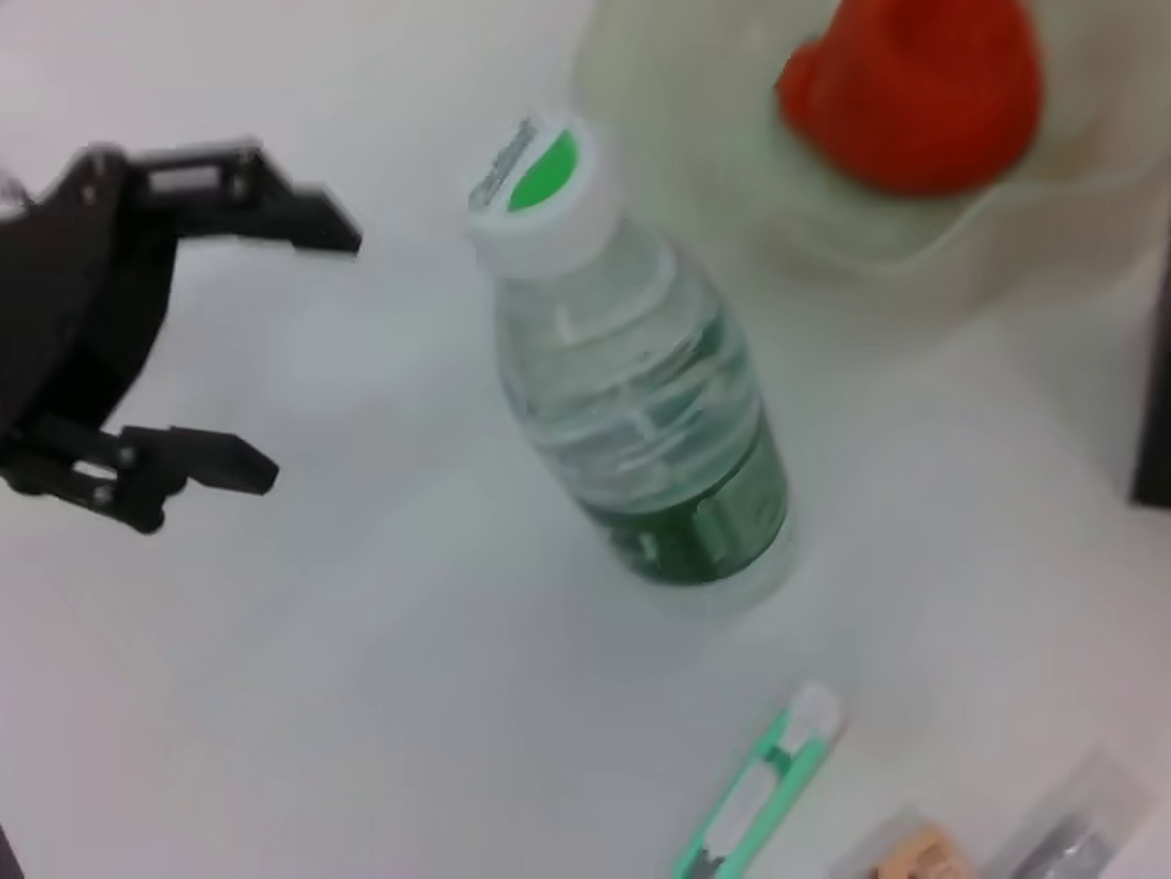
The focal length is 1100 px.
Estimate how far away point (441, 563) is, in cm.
37.6
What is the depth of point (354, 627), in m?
0.373
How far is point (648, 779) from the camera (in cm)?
32.1
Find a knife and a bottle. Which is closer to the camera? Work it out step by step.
Knife: pixel (751, 795), depth ≈ 30.8 cm
Bottle: pixel (632, 405), depth ≈ 24.4 cm
Compare the depths: 24.4 < 30.8
Closer to the camera: bottle
